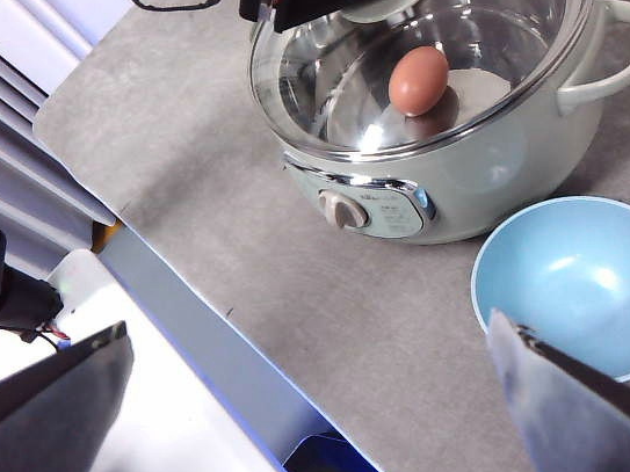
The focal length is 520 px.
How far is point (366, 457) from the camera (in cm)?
37.1
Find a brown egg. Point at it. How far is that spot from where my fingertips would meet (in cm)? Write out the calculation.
Where the fingertips would meet: pixel (316, 334), depth ~ 13.4 cm
Brown egg: pixel (418, 80), depth ~ 39.8 cm
Forward = object depth - fingertip depth = 39.8 - 13.4 = 26.4 cm
Right of the fingertips ~ 7.7 cm
Down from the fingertips ~ -14.2 cm
Total distance = sqrt(forward**2 + right**2 + down**2) = sqrt(26.4**2 + 7.7**2 + (-14.2)**2) = 30.9 cm
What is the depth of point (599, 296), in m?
0.349
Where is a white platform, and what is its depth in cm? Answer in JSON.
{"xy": [169, 422], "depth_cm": 45.4}
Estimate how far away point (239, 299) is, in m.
0.482
